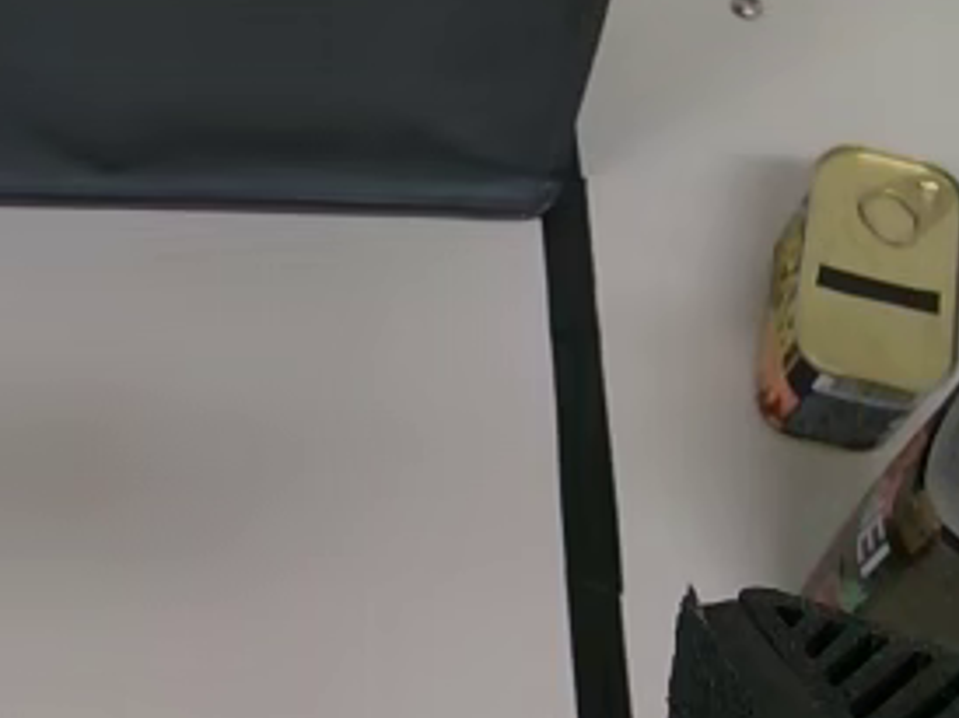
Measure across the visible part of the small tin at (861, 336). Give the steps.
Real size ≈ 10.6 cm
Edges: (846, 447), (886, 155)
Size in pixels = √((886 - 846)² + (447 - 155)²) = 295 px
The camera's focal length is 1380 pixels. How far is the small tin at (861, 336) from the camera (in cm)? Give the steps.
Distance = focal length · real size / size in pixels = 1380 · 10.6 / 295 = 49.6 cm
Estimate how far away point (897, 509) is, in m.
0.38
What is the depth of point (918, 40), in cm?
57.8
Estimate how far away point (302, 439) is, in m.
0.49
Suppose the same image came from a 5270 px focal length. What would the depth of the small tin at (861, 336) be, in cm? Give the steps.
Distance = focal length · real size / size in pixels = 5270 · 10.6 / 295 = 189.4 cm
